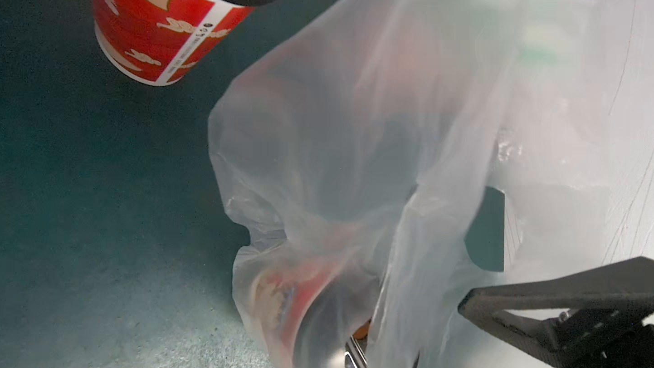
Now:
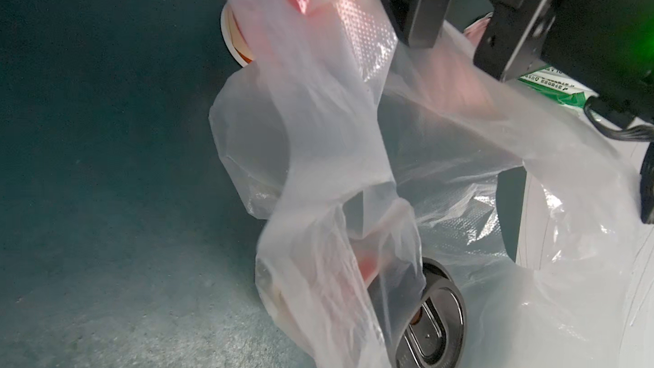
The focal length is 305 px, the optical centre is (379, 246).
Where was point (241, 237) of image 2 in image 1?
[163, 267]
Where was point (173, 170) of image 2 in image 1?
[60, 210]
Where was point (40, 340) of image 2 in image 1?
out of view
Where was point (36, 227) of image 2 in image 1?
out of view
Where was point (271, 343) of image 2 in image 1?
out of view
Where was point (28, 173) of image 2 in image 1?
out of view
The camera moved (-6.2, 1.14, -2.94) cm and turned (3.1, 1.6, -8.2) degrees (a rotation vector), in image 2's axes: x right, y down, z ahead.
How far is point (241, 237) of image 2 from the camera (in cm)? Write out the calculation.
Same point in image 1: (163, 267)
Lens distortion: small
Corrected for the turn = (163, 267) rotated by (-3.1, -1.6, 8.2) degrees = (147, 252)
Shift in x = 147 - 241 = -94 px
Pixels from centre = 147 - 379 = -232 px
Depth = (focal length · move right - pixels from centre · move ahead) / shift = (305 · (-6.2) - (-232) · (-2.94)) / (-94) = (-1891 - 682.08) / (-94) = -2573.08 / (-94) = 27.4 cm
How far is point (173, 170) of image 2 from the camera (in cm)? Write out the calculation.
Same point in image 1: (60, 210)
Lens distortion: small
Corrected for the turn = (60, 210) rotated by (-3.1, -1.6, 8.2) degrees = (52, 179)
Shift in x = 52 - 173 = -121 px
Pixels from centre = 52 - 379 = -327 px
Depth = (focal length · move right - pixels from centre · move ahead) / shift = (305 · (-6.2) - (-327) · (-2.94)) / (-121) = (-1891 - 961.38) / (-121) = -2852.38 / (-121) = 23.6 cm
